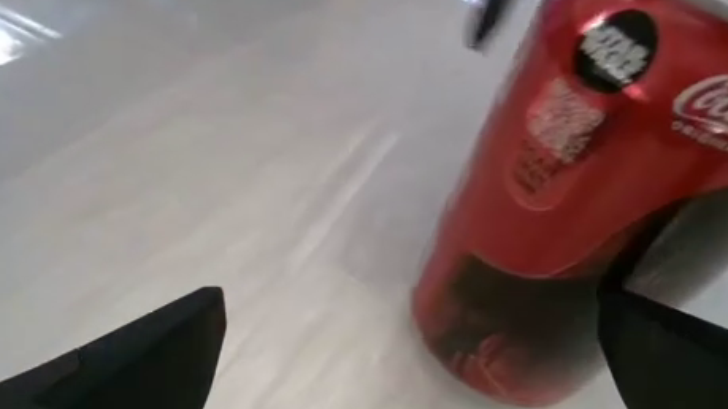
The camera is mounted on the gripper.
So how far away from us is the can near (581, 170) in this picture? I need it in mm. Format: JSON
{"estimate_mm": 100}

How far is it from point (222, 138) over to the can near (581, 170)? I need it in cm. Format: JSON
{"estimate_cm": 16}

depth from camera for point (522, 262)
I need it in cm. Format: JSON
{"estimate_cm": 12}

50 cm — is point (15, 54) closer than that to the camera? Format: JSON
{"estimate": true}

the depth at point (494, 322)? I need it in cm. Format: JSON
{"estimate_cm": 13}

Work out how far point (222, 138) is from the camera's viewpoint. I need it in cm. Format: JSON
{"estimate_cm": 22}

